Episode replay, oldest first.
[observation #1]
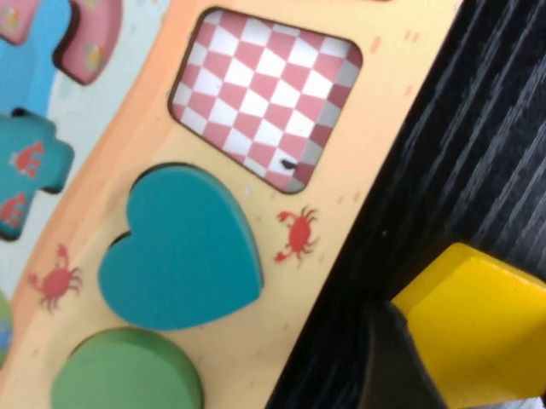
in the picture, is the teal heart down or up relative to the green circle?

up

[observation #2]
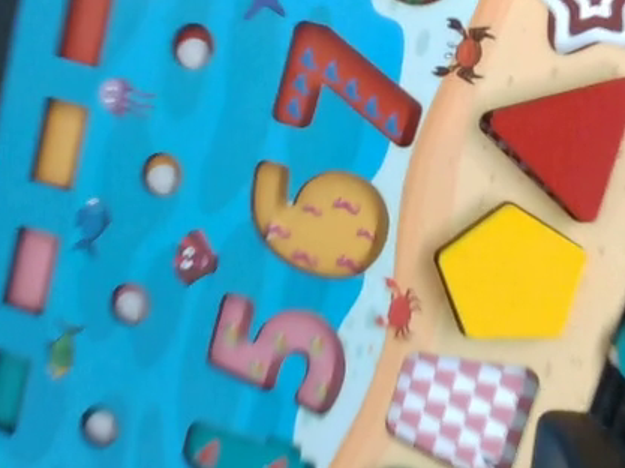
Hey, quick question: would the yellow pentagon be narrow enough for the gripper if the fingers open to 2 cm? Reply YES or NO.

NO

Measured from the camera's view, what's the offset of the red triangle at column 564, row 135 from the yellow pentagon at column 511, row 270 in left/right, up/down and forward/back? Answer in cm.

1.0 to the right, 3.2 up, 0.6 back

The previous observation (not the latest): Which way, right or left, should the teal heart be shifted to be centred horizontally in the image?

right

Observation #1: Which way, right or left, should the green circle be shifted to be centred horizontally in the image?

right

